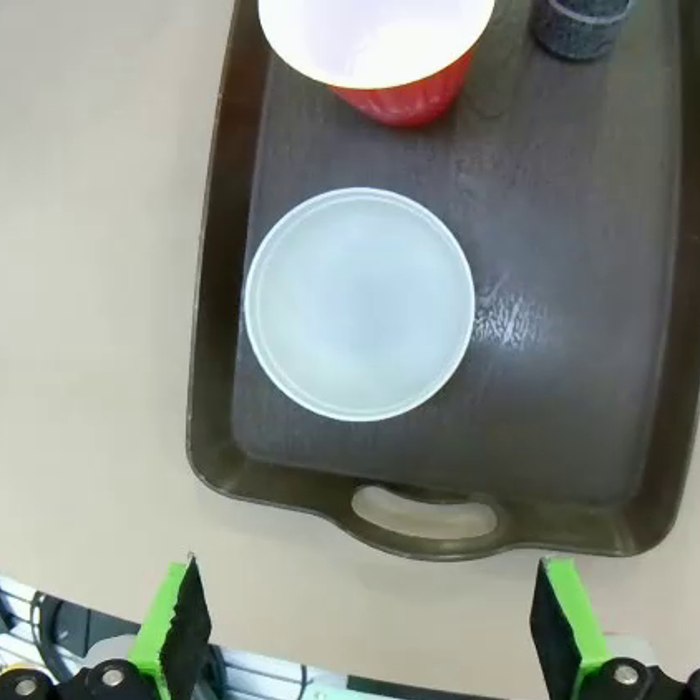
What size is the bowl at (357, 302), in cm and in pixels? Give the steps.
True span: about 12.4 cm
Opposite edges: (277, 222), (442, 387)
Apparent span = sqrt((442 - 277)^2 + (387 - 222)^2) = 233 px
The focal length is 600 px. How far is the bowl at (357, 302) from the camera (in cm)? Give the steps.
Depth = focal length * true span / apparent span = 600 * 12.4 / 233 = 31.9 cm
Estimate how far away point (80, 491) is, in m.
0.40
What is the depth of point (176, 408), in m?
0.37
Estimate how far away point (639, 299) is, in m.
0.31
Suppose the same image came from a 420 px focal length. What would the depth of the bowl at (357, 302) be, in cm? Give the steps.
Depth = focal length * true span / apparent span = 420 * 12.4 / 233 = 22.4 cm
